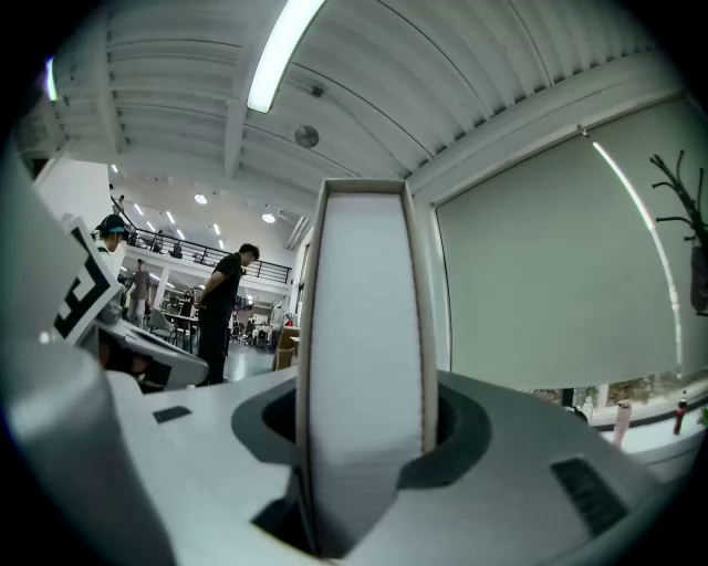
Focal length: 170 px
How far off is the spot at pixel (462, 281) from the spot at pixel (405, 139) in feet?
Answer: 4.7
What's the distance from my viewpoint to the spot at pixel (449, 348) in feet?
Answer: 4.2
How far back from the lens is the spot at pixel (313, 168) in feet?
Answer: 5.5
